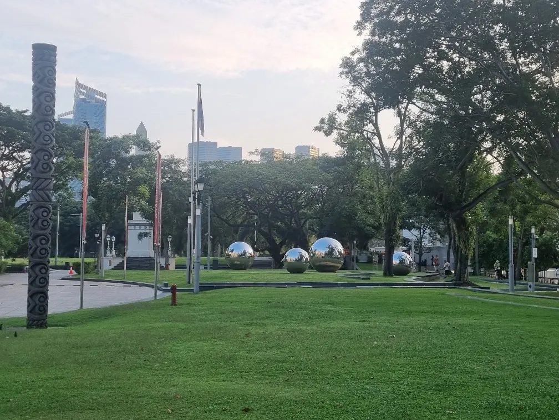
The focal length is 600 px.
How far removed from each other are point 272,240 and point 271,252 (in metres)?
1.37

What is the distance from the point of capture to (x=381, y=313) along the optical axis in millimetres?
14453

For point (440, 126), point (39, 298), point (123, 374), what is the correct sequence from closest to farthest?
1. point (123, 374)
2. point (39, 298)
3. point (440, 126)

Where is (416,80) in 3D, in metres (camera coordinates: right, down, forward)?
(4.89, -4.61, 21.30)

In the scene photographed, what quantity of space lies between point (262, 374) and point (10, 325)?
971 centimetres

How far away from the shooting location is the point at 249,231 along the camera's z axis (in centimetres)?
6184

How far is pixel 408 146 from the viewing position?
97.8ft

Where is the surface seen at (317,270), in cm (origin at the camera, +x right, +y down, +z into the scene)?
(235, 372, 3700)

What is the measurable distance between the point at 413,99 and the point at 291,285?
32.1 feet

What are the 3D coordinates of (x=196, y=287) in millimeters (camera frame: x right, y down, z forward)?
(-3224, 3008, 23250)

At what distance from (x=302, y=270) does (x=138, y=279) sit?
1089cm

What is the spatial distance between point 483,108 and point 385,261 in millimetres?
19314

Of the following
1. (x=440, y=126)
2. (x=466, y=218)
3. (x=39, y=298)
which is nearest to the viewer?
(x=39, y=298)

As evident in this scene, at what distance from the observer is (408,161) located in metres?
28.5

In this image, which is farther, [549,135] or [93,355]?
[549,135]

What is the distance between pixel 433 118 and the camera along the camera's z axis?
23.0 metres

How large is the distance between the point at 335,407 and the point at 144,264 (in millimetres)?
54035

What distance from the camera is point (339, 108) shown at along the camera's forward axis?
38219mm

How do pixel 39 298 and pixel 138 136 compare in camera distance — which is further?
pixel 138 136

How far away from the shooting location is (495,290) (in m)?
27.4

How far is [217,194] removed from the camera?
53.5 metres

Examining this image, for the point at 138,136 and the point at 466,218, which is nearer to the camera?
the point at 466,218

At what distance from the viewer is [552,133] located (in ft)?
62.5
